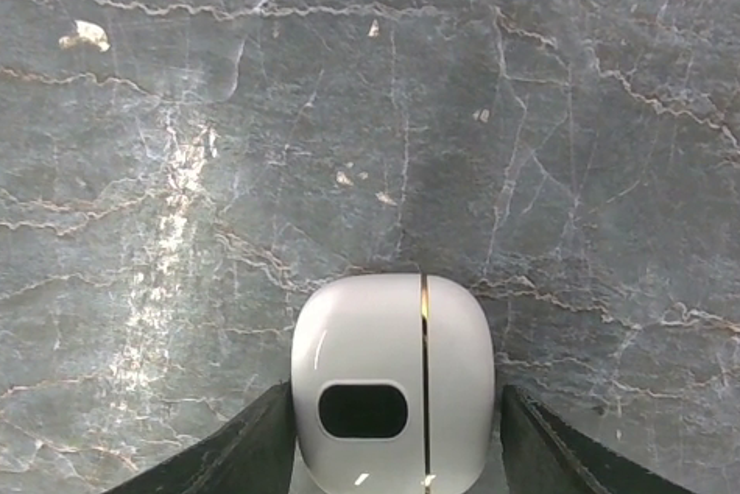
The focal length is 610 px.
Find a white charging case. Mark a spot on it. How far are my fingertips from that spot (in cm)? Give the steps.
Where the fingertips would meet: at (399, 399), depth ~ 14.9 cm
White charging case: at (394, 382), depth ~ 13.0 cm
Forward = object depth - fingertip depth = 13.0 - 14.9 = -1.9 cm
Right of the fingertips ~ -0.1 cm
Down from the fingertips ~ -0.6 cm
Straight-line distance = sqrt(forward**2 + right**2 + down**2) = sqrt((-1.9)**2 + (-0.1)**2 + (-0.6)**2) = 2.0 cm
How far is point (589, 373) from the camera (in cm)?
15.1
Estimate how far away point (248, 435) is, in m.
0.110
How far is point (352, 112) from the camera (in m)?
0.138
